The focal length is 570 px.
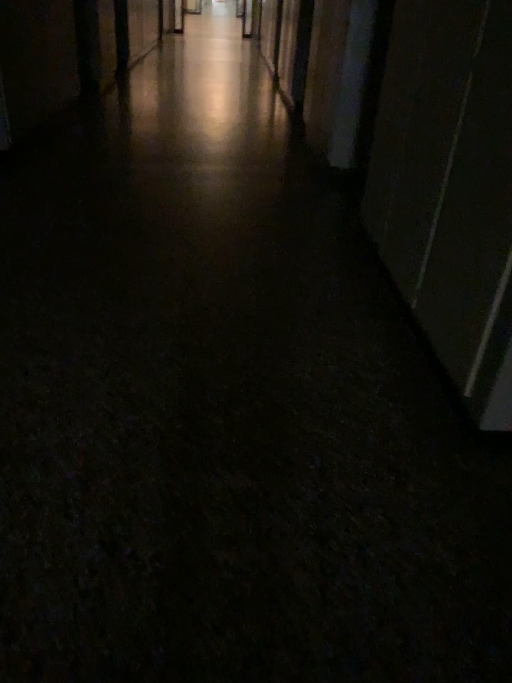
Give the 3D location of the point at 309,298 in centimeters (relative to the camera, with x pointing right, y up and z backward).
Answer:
(28, 18, -292)

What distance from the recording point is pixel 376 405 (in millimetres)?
2188

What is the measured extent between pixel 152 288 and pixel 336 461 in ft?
4.75

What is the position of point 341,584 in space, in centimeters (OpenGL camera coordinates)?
(23, -67, -151)

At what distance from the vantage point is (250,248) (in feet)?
11.3

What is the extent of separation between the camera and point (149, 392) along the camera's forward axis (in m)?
2.18

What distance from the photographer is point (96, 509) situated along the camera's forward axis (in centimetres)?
167

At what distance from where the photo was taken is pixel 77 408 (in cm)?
206

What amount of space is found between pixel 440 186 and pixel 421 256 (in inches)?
12.4

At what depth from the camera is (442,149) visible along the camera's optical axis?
229cm

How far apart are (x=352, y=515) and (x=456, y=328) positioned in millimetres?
825

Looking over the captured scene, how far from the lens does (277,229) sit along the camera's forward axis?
375cm

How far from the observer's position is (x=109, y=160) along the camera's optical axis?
4.82 m

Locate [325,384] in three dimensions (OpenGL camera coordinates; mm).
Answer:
(284, -202, -2285)

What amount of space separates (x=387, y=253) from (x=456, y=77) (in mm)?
990

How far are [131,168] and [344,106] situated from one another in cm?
183

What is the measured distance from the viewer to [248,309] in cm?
279

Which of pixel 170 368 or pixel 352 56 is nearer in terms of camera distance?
pixel 170 368

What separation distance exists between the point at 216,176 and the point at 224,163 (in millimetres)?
387
